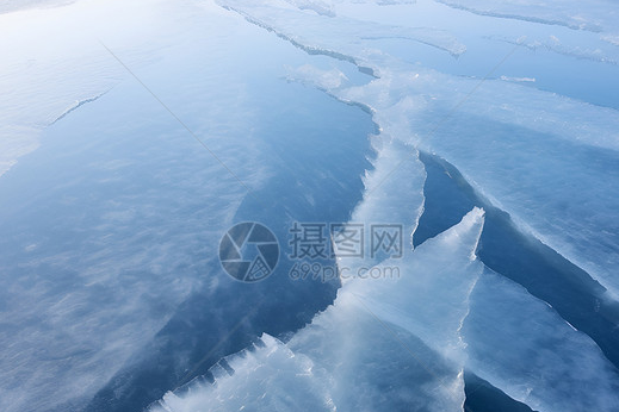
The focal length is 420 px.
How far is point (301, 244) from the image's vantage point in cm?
273

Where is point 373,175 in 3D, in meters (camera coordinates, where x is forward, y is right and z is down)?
(3.29, 0.50, -0.21)

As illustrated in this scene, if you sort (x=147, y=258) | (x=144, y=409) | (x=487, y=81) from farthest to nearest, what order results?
(x=487, y=81) > (x=147, y=258) > (x=144, y=409)

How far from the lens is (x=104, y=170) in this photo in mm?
3516

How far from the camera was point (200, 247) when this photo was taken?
271 cm

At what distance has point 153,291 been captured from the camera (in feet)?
7.84

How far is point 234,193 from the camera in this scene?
3.21 m

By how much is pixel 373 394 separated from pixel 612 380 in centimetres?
107

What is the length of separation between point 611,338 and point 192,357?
2.11 meters

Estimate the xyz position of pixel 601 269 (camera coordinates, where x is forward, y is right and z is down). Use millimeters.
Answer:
(2385, 1695, 385)

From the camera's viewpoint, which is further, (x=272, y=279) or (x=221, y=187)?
(x=221, y=187)

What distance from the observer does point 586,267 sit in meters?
2.41

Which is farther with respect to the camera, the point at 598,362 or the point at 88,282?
the point at 88,282

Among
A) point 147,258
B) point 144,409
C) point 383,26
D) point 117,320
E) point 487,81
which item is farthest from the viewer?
point 383,26

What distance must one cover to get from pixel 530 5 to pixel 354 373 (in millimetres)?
9118

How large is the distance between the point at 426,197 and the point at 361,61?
9.88 feet

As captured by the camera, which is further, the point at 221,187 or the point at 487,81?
the point at 487,81

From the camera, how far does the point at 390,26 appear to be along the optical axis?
7.13m

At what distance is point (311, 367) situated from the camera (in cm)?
186

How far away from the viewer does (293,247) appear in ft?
8.90

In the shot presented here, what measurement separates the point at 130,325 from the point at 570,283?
8.19 feet

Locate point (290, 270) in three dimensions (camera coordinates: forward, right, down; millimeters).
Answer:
(2547, -120, 417)

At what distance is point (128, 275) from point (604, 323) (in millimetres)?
2688
